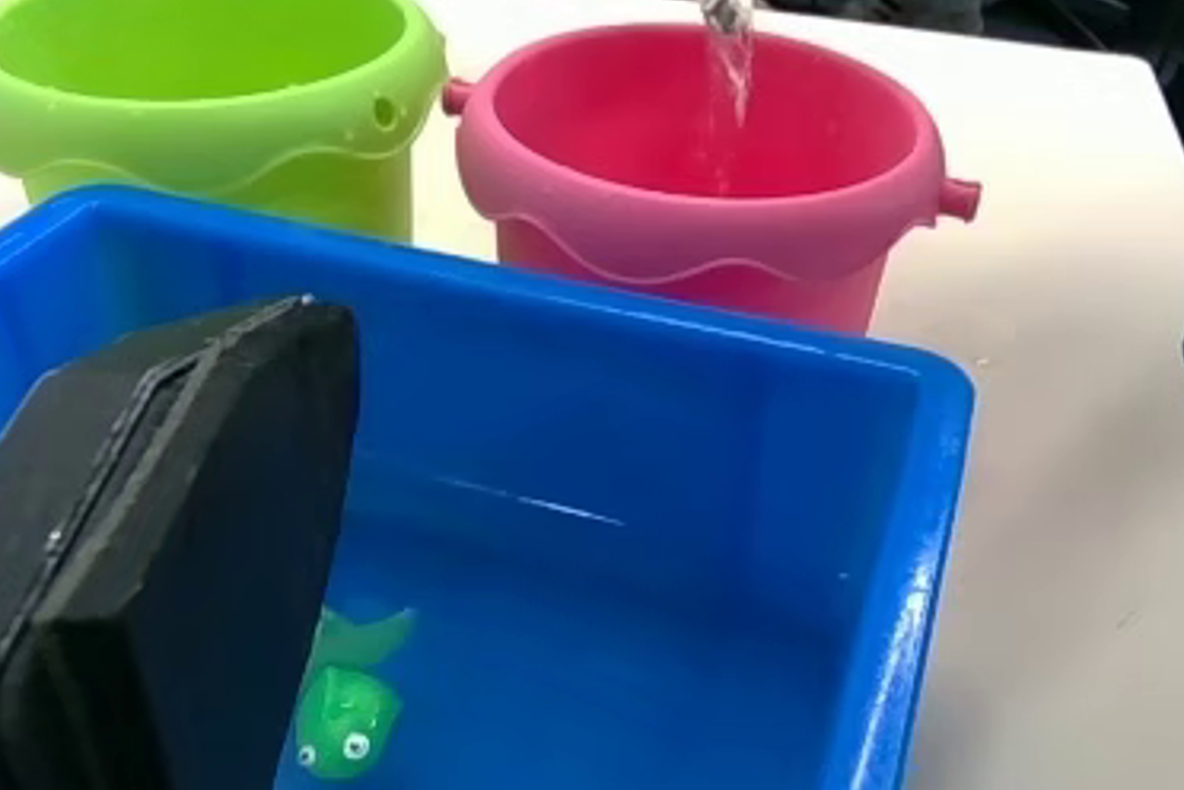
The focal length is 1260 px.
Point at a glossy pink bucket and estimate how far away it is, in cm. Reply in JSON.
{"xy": [593, 208], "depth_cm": 26.5}
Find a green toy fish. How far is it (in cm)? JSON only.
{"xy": [345, 718], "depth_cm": 22.8}
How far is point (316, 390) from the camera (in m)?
0.085
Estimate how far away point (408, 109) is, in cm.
30.9
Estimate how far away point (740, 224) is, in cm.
26.1
